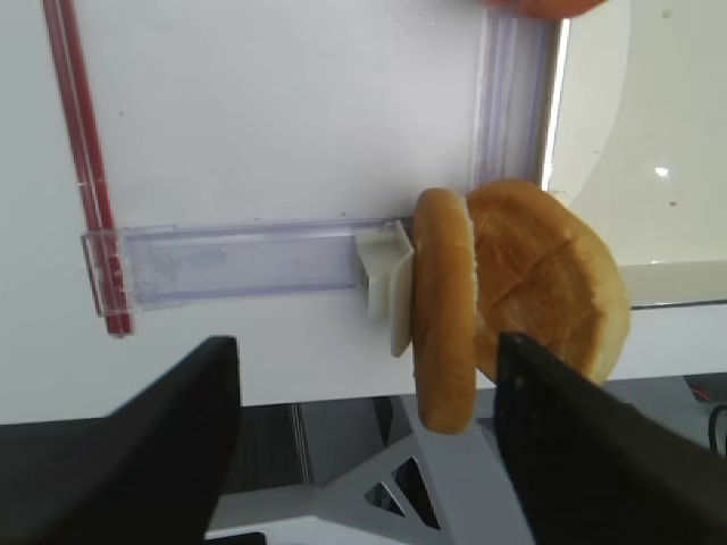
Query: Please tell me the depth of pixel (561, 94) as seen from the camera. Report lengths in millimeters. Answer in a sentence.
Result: The depth is 232 mm.
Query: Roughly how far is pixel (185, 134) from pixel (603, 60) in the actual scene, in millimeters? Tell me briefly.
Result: ~175 mm
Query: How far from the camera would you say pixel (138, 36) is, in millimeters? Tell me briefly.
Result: 212 mm or so.
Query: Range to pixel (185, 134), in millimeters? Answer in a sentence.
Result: It's roughly 228 mm from the lens.
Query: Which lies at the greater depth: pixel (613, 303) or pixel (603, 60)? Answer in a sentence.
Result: Pixel (603, 60) is further.
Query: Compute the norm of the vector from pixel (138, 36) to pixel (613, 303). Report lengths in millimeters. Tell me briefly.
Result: ~196 mm
